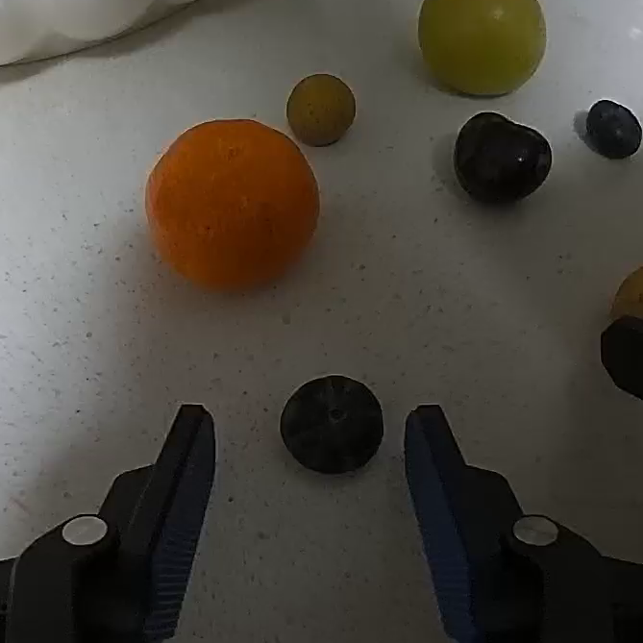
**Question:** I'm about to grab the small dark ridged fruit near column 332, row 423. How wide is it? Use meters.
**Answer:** Approximately 0.02 meters

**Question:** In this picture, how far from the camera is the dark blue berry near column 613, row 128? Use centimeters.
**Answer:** Approximately 18 centimeters

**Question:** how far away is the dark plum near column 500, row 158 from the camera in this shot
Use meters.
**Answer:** Approximately 0.16 meters

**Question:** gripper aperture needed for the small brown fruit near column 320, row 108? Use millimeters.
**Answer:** Approximately 23 millimeters

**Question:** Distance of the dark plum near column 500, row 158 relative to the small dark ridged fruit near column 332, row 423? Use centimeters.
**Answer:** Approximately 9 centimeters

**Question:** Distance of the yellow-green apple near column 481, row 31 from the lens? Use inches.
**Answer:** Approximately 7 inches

